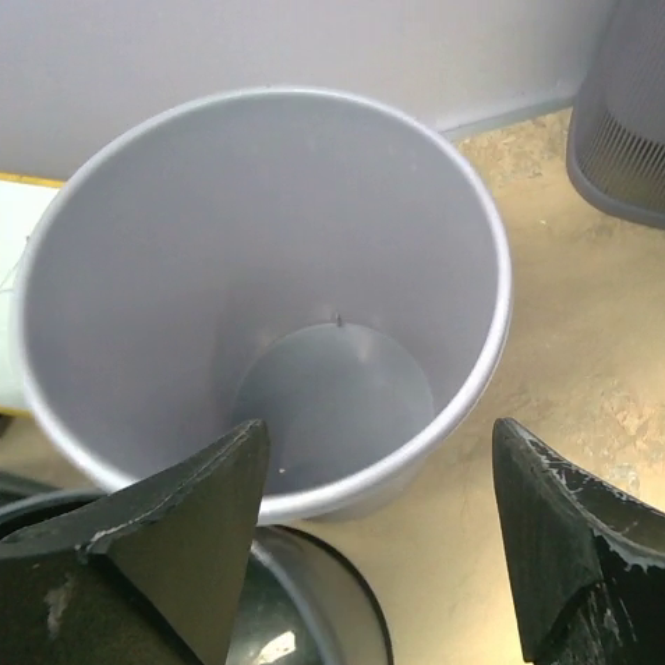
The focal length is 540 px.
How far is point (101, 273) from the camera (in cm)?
30.4
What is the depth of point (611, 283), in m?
0.573
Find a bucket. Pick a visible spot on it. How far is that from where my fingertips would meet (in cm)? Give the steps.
Where the fingertips would meet: at (379, 430), depth: about 14.8 cm
Bucket: at (283, 257), depth: about 43.7 cm
Forward = object depth - fingertip depth = 43.7 - 14.8 = 28.9 cm
Right of the fingertips: about -9.4 cm
Down from the fingertips: about -9.1 cm
Distance = sqrt(forward^2 + right^2 + down^2) = sqrt(28.9^2 + (-9.4)^2 + (-9.1)^2) = 31.7 cm
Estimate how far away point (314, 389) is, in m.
0.526
